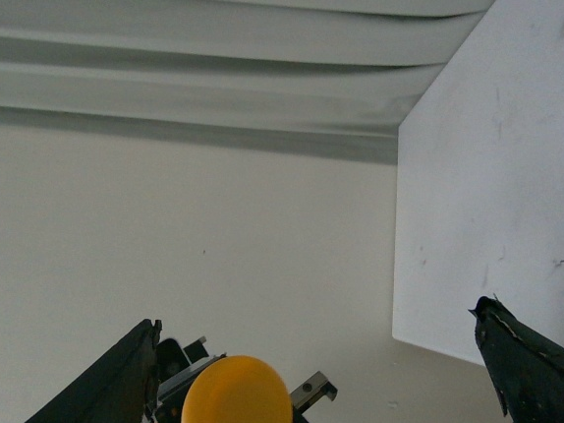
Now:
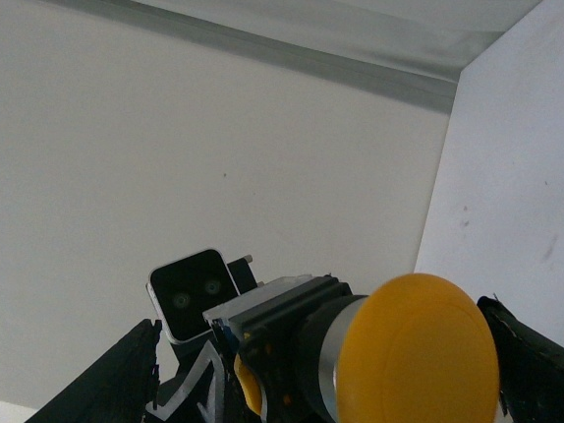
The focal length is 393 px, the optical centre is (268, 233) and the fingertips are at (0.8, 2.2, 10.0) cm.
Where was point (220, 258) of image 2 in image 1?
[177, 345]
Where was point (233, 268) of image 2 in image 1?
[189, 349]
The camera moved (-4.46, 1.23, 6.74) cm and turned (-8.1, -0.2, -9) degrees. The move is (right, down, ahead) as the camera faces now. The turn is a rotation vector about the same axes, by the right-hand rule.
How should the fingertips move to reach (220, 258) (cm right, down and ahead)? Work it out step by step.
In image 1: (177, 345)
Lens distortion: small
Without the rotation = (177, 345) rotated by (8.1, 0.2, 9) degrees = (169, 272)
Disparity in x = 169 − 220 = -51 px
Pixels from centre = 169 − 268 = -99 px
Depth = (focal length × move right − pixels from centre × move ahead) / disparity = (393 × (-4.46) − (-99) × 6.74) / (-51) = (-1752.78 − (-667.26)) / (-51) = -1085.52 / (-51) = 21.3 cm
Right of the camera = (x − centre x) × depth / focal length = (220 − 268) × 21.3 / 393 = -2.6 cm
Down from the camera = (y − centre y) × depth / focal length = (258 − 233) × 21.3 / 393 = 1.4 cm
Offset = (right, down, depth) − fingertips = (-2.6, 1.4, 21.3) − (0.8, 2.2, 10.0) = (-3.4, -0.8, 11.3) cm
Between the fingers? no
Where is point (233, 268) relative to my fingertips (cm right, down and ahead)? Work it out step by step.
In image 1: (189, 349)
Lens distortion: small
Without the rotation = (189, 349) rotated by (8.1, 0.2, 9) degrees = (180, 278)
Disparity in x = 180 − 233 = -53 px
Pixels from centre = 180 − 268 = -88 px
Depth = (focal length × move right − pixels from centre × move ahead) / disparity = (393 × (-4.46) − (-88) × 6.74) / (-53) = (-1752.78 − (-593.12)) / (-53) = -1159.66 / (-53) = 21.9 cm
Right of the camera = (x − centre x) × depth / focal length = (233 − 268) × 21.9 / 393 = -2.0 cm
Down from the camera = (y − centre y) × depth / focal length = (268 − 233) × 21.9 / 393 = 2.0 cm
Offset = (right, down, depth) − fingertips = (-2.0, 2.0, 21.9) − (0.8, 2.2, 10.0) = (-2.8, -0.2, 11.9) cm
Between the fingers? no
